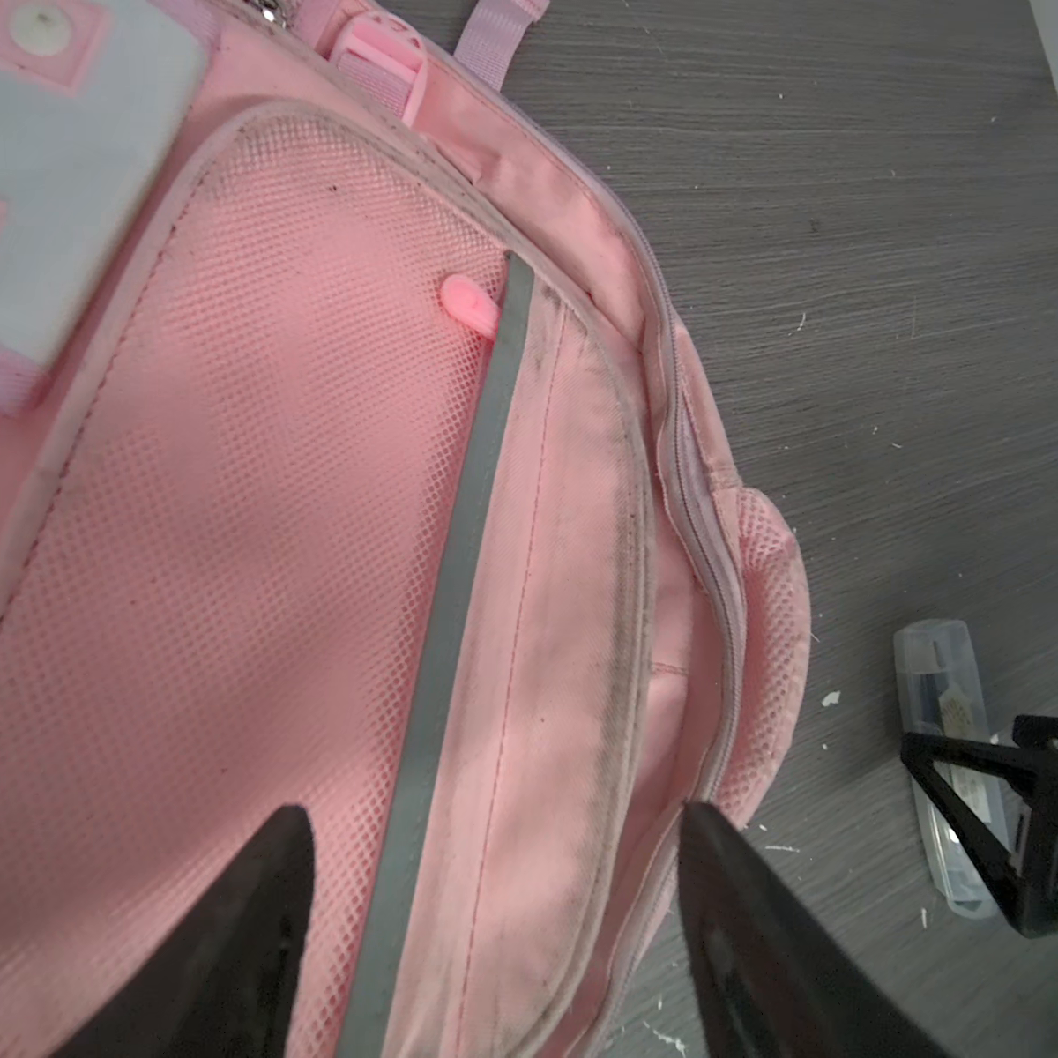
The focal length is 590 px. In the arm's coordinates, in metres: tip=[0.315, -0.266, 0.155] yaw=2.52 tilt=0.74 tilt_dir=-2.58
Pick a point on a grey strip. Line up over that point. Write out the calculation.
Grey strip: at (435, 677)
Spot straight below the gripper: (408, 781)
Gap right in the image ~ 0.007 m
Gap up in the image ~ 0.022 m
Image right, in the arm's axes = (cos(yaw), sin(yaw)) = (cos(2.52), sin(2.52)) = (-0.813, 0.582)
Image up, in the arm's axes = (-sin(yaw), cos(yaw)) = (-0.582, -0.813)
Move = gap right * image right + gap up * image up = 0.007 * (-0.813, 0.582) + 0.022 * (-0.582, -0.813) = (-0.018, -0.014) m
Target = tip + move = (0.315, -0.266) + (-0.018, -0.014) = (0.297, -0.280) m
Distance to move = sqrt((-0.018)**2 + (-0.014)**2) = 0.023 m
Lined up before moving (within 0.02 m)? 0.023 >= 0.02, so no
